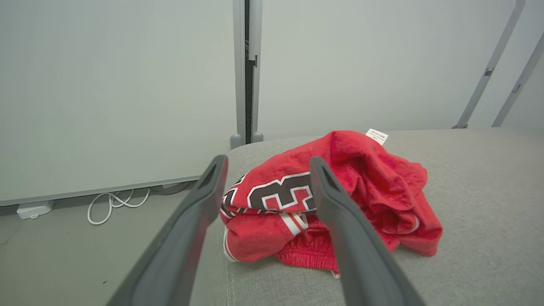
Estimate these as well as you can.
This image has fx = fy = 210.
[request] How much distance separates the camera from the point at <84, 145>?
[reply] 23.9 in
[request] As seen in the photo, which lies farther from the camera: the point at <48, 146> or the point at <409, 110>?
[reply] the point at <409, 110>
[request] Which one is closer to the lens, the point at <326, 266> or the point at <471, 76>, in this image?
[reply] the point at <326, 266>
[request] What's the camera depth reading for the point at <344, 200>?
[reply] 3.1 in
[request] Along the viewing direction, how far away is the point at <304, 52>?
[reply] 25.1 in
